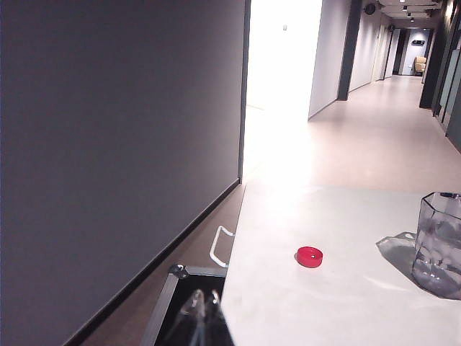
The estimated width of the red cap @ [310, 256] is 3 centimetres.
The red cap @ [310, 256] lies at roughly 43 centimetres from the camera.
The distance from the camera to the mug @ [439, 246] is 37 centimetres.
